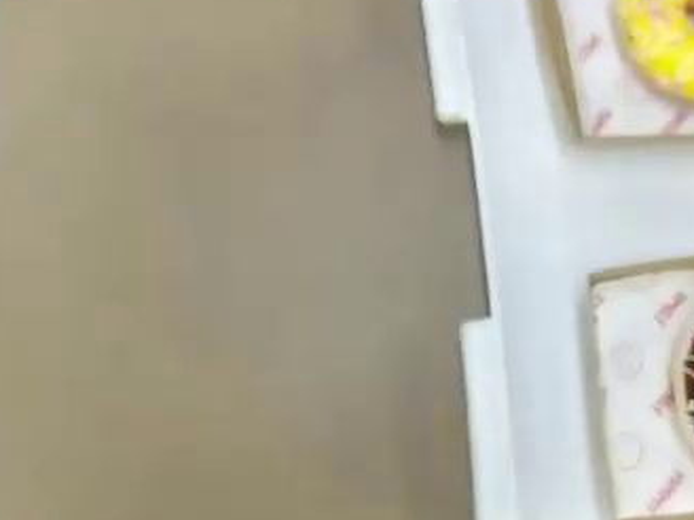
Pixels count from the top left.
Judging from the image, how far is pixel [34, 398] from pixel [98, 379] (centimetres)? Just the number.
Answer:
3.9
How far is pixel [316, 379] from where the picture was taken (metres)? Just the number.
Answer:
0.375
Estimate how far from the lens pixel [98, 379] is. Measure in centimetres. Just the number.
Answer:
38.1
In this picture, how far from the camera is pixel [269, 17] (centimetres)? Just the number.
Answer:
41.2
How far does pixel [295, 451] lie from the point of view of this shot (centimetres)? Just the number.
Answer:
37.0
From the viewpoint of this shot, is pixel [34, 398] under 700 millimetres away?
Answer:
Yes.
